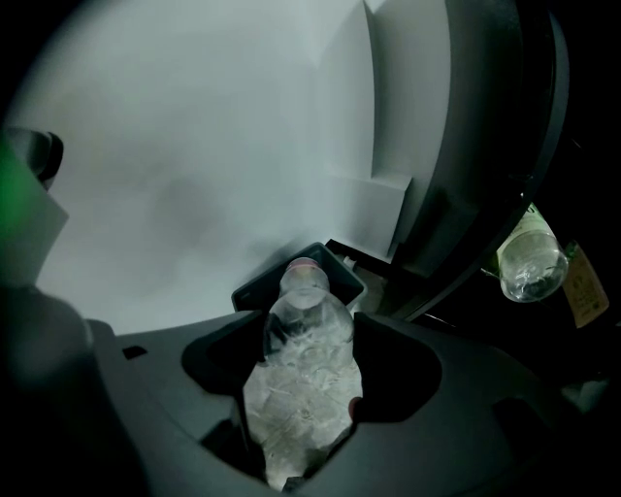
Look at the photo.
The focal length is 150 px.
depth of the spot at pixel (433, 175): 12.3 in.
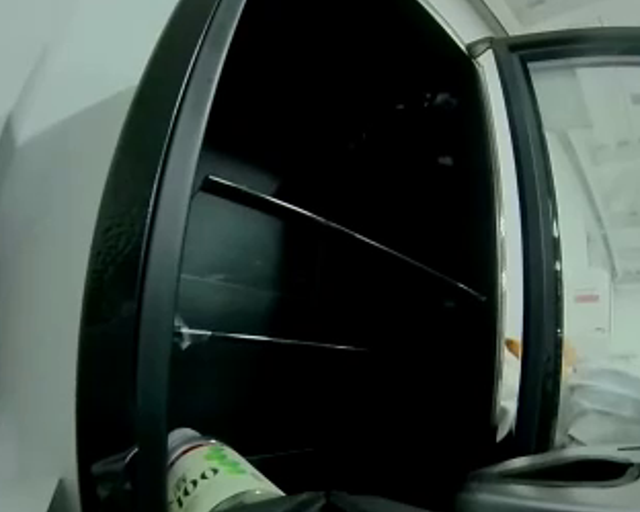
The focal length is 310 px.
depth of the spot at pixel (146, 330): 4.2 in.
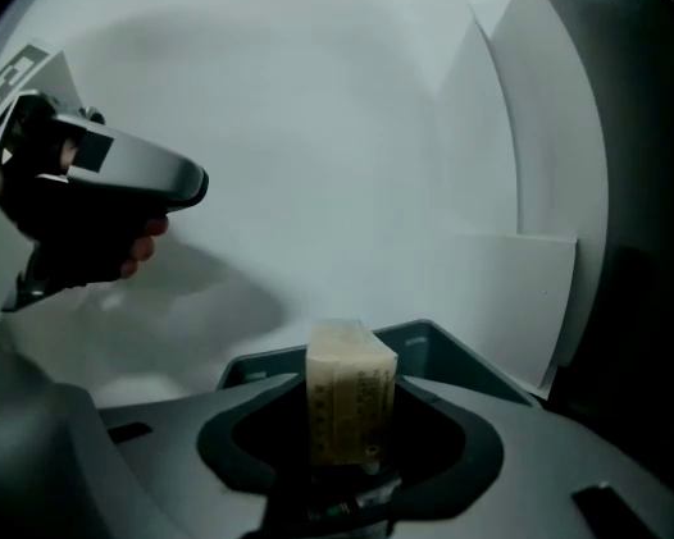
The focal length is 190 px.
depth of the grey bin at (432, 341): 9.1 in.
